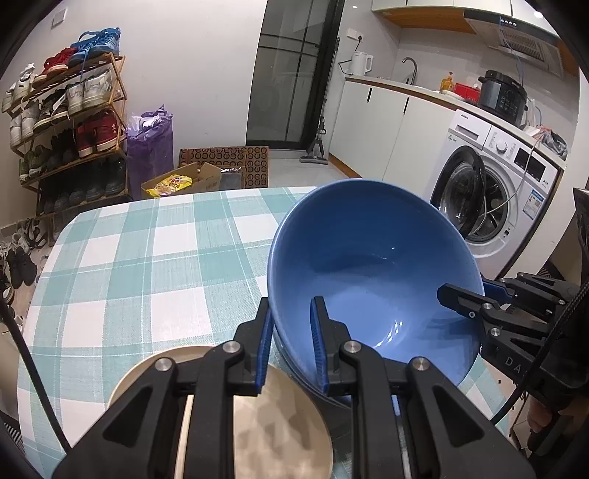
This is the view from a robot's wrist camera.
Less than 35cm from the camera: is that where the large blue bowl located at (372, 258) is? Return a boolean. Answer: True
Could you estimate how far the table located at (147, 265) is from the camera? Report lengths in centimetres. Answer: 29.1cm
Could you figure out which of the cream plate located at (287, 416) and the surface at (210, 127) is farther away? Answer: The surface at (210, 127)
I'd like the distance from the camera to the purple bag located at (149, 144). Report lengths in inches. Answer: 26.5in
